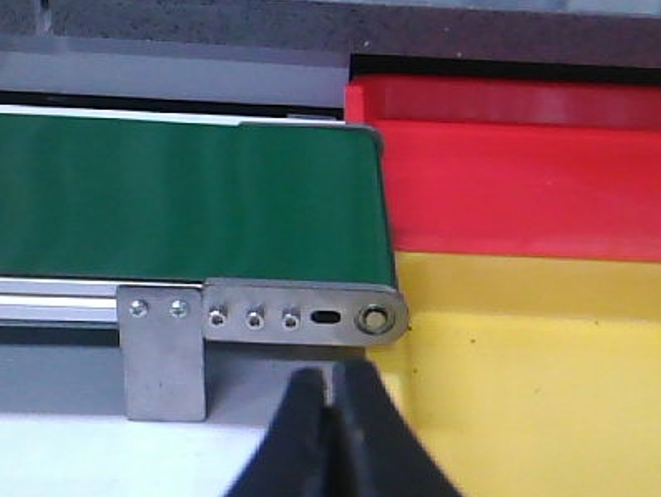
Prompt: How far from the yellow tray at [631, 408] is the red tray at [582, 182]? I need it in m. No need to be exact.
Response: 0.22 meters

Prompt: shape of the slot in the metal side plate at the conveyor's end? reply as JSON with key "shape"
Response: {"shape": "rounded oblong"}

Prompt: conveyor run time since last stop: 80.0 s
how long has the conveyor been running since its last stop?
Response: It has been running for 80.0 s since its last stop.

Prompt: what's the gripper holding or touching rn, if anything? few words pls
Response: nothing visible

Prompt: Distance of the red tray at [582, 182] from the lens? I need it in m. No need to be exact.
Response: Looks like 0.55 meters.

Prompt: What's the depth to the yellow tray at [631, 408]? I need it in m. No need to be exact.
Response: Around 0.37 meters.

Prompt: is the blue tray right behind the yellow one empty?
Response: The tray behind the yellow one is red, not blue, and it looks empty.

